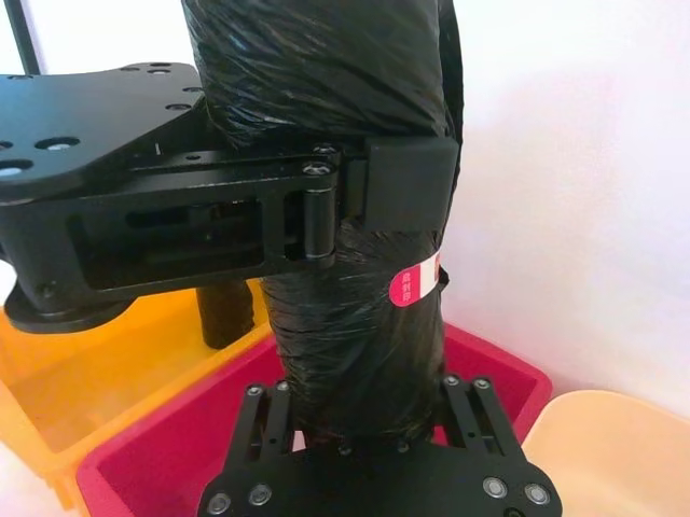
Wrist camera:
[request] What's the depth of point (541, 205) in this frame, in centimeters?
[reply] 27.2 centimeters
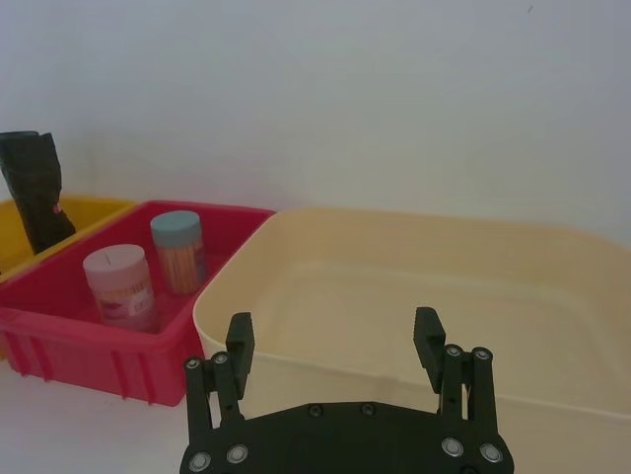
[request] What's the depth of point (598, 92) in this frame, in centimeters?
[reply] 33.5 centimeters
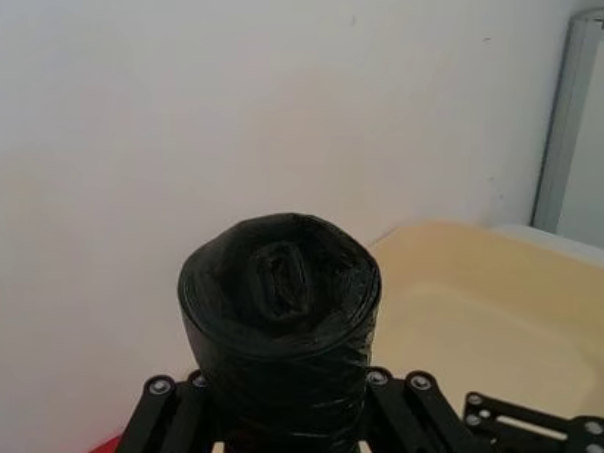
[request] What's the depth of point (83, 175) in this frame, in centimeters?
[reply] 30.1 centimeters
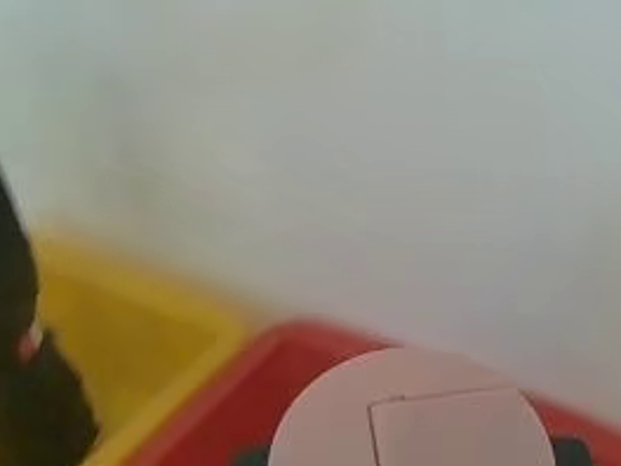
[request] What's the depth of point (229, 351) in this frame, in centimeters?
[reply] 33.7 centimeters
